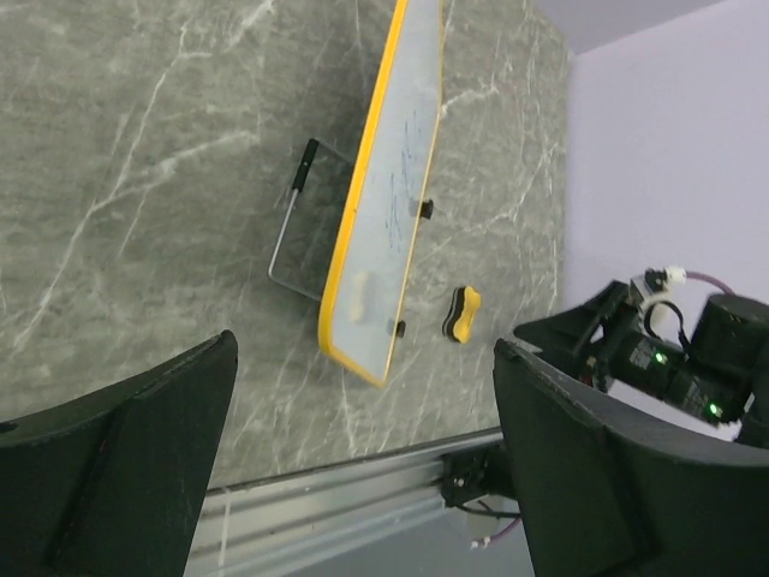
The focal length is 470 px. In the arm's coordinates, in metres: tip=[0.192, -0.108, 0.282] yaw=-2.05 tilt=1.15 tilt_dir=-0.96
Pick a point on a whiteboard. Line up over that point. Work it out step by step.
Whiteboard: pixel (364, 289)
Where the gripper would land: (108, 328)
Error right in the image ≈ 0.112 m
Error up in the image ≈ 0.030 m
Image right, in the arm's axes = (cos(yaw), sin(yaw)) = (cos(-2.05), sin(-2.05)) = (-0.461, -0.887)
Image up, in the arm's axes = (-sin(yaw), cos(yaw)) = (0.887, -0.461)
Move = error right · image right + error up · image up = 0.112 · (-0.461, -0.887) + 0.030 · (0.887, -0.461) = (-0.025, -0.113) m
New position = tip + move = (0.192, -0.108) + (-0.025, -0.113) = (0.167, -0.221) m
Distance to move = √((-0.025)² + (-0.113)²) = 0.116 m
Lined up already (within 0.02 m)? 0.116 ≥ 0.02, so no
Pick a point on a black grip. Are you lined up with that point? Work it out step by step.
Black grip: pixel (310, 149)
Where the gripper would land: (108, 328)
Error right in the image ≈ 0.169 m
Error up in the image ≈ 0.177 m
Image right, in the arm's axes = (cos(yaw), sin(yaw)) = (cos(-2.05), sin(-2.05)) = (-0.461, -0.887)
Image up, in the arm's axes = (-sin(yaw), cos(yaw)) = (0.887, -0.461)
Move = error right · image right + error up · image up = 0.169 · (-0.461, -0.887) + 0.177 · (0.887, -0.461) = (0.079, -0.232) m
New position = tip + move = (0.192, -0.108) + (0.079, -0.232) = (0.271, -0.340) m
Distance to move = √(0.079² + (-0.232)²) = 0.245 m
Lined up (within 0.02 m)? 0.245 ≥ 0.02, so no
